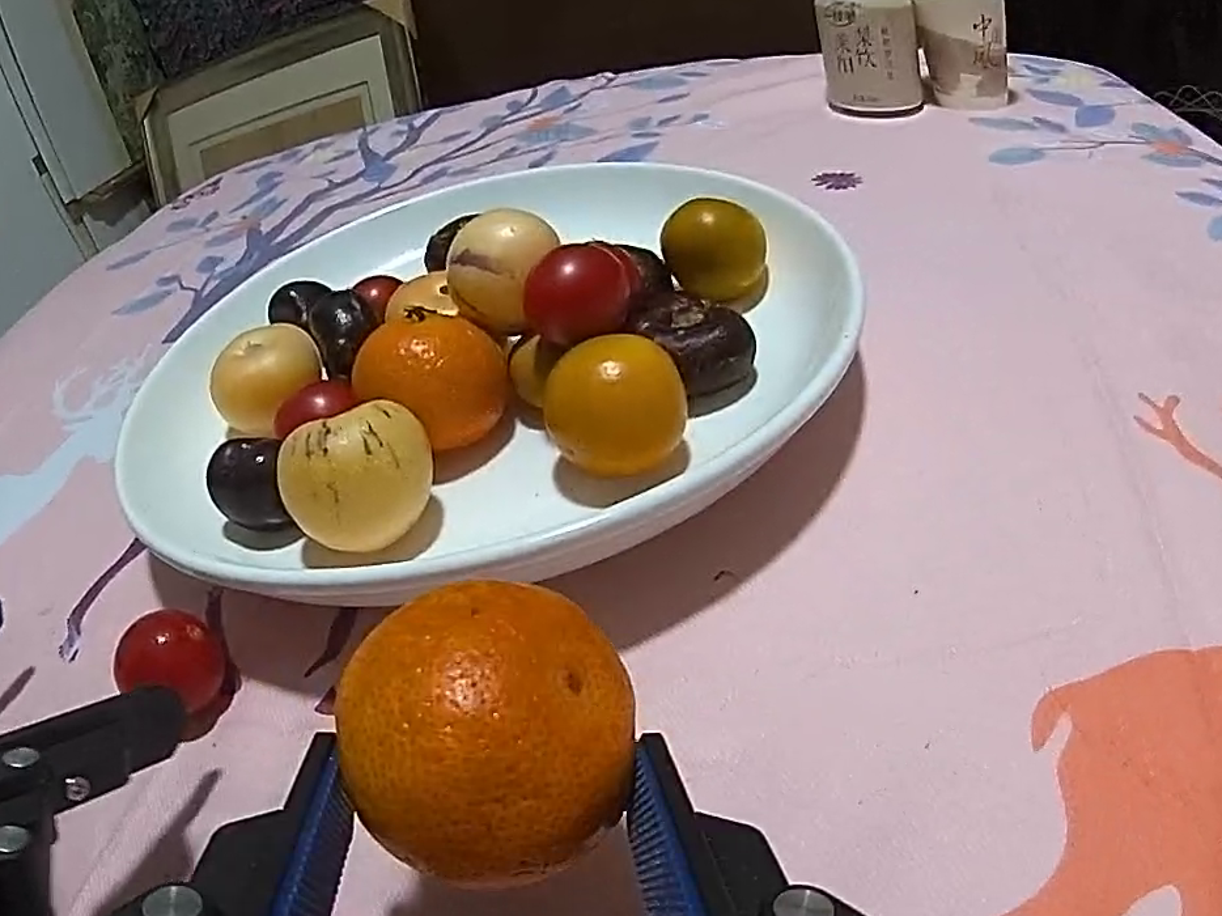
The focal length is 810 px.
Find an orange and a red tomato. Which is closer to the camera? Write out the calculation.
Orange: at (483, 708), depth ≈ 10.3 cm
Red tomato: at (577, 295), depth ≈ 20.7 cm
Depths: 10.3 < 20.7
Closer: orange
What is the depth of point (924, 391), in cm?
22.1
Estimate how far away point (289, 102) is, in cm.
132.0
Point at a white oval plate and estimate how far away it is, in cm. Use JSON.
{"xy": [489, 501], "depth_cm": 22.6}
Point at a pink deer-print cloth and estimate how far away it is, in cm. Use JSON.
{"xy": [1129, 613], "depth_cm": 14.6}
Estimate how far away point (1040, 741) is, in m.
0.135
